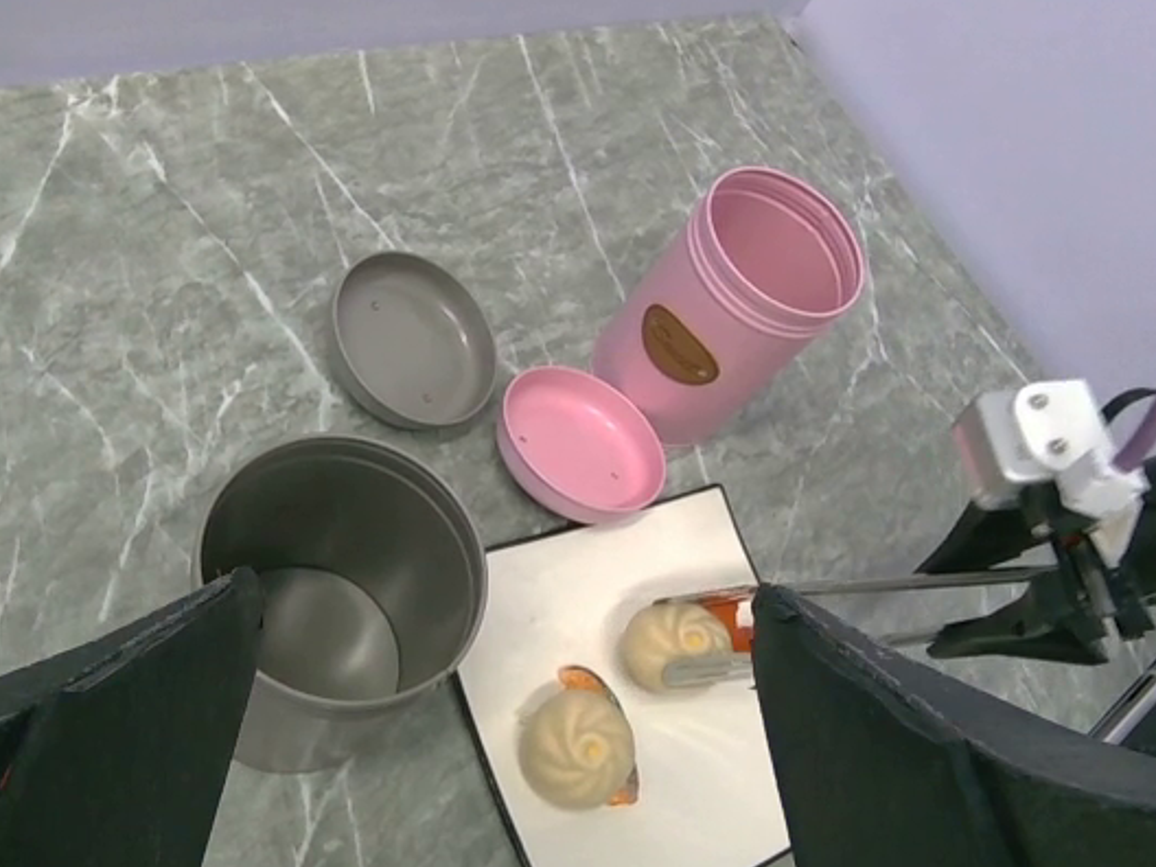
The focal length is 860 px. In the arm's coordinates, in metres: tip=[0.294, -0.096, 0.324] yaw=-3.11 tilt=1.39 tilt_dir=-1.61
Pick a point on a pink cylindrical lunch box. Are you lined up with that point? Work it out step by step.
Pink cylindrical lunch box: at (679, 362)
Spot straight below the gripper: (298, 824)
Error right in the image ≈ 0.175 m
Error up in the image ≈ 0.262 m
Image right, in the arm's axes = (cos(yaw), sin(yaw)) = (cos(-3.11), sin(-3.11)) = (-1.000, -0.032)
Image up, in the arm's axes = (-sin(yaw), cos(yaw)) = (0.032, -1.000)
Move = error right * image right + error up * image up = 0.175 * (-1.000, -0.032) + 0.262 * (0.032, -1.000) = (-0.167, -0.268) m
Target = tip + move = (0.294, -0.096) + (-0.167, -0.268) = (0.127, -0.364) m
Distance to move = sqrt((-0.167)^2 + (-0.268)^2) = 0.316 m
Lined up (within 0.02 m)? 0.316 >= 0.02, so no
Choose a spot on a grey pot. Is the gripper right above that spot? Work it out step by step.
Grey pot: at (362, 548)
Spot straight below the gripper: (298, 824)
Error right in the image ≈ 0.006 m
Error up in the image ≈ 0.118 m
Image right, in the arm's axes = (cos(yaw), sin(yaw)) = (cos(-3.11), sin(-3.11)) = (-1.000, -0.032)
Image up, in the arm's axes = (-sin(yaw), cos(yaw)) = (0.032, -1.000)
Move = error right * image right + error up * image up = 0.006 * (-1.000, -0.032) + 0.118 * (0.032, -1.000) = (-0.002, -0.118) m
Target = tip + move = (0.294, -0.096) + (-0.002, -0.118) = (0.292, -0.214) m
Distance to move = sqrt((-0.002)^2 + (-0.118)^2) = 0.118 m
Lined up (within 0.02 m)? 0.118 >= 0.02, so no
